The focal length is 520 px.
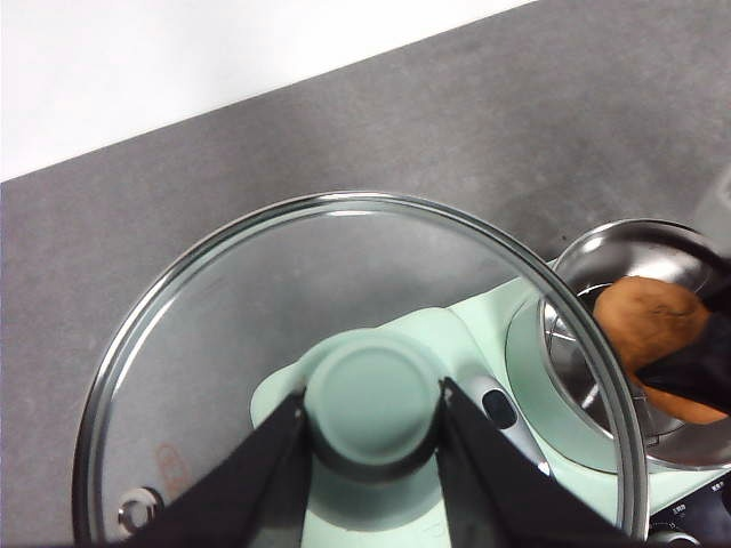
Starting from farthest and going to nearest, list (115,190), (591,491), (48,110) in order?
(115,190)
(48,110)
(591,491)

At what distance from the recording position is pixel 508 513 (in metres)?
0.072

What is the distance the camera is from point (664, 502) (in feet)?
1.162

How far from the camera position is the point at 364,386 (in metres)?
0.105

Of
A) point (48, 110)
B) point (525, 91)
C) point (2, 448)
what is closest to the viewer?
point (2, 448)

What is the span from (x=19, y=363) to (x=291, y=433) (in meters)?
0.455

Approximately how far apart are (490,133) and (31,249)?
1.523ft

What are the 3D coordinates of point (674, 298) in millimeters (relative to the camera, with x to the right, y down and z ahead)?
(196, 16, 341)

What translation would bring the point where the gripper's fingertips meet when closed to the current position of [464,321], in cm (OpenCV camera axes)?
(6.9, 0.7, 27.9)

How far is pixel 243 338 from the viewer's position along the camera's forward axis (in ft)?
1.477

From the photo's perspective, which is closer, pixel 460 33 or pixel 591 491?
pixel 591 491

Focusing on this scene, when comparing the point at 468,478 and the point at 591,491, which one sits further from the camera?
the point at 591,491

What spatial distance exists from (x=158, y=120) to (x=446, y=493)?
526 mm

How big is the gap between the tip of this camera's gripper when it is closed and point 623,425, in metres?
0.074

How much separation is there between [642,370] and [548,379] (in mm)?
57

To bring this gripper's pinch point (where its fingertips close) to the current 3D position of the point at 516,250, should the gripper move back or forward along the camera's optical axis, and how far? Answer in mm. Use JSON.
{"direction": "forward", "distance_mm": 40}

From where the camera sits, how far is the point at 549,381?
322 millimetres

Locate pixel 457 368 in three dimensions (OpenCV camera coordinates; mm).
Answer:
(57, 64, 355)

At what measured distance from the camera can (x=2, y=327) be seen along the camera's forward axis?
45.8 centimetres

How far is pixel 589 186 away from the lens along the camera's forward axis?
0.521 meters

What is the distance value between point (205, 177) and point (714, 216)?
50.5 centimetres

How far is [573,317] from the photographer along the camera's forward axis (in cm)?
15.5

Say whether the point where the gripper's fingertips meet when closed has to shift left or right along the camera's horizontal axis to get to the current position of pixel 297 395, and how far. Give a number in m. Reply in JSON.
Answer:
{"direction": "left", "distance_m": 0.017}

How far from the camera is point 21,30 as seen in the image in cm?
39.4

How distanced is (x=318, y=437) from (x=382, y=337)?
24 mm

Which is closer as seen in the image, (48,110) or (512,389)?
(512,389)

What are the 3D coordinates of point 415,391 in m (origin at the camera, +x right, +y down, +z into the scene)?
(0.008, 0.024, 0.105)
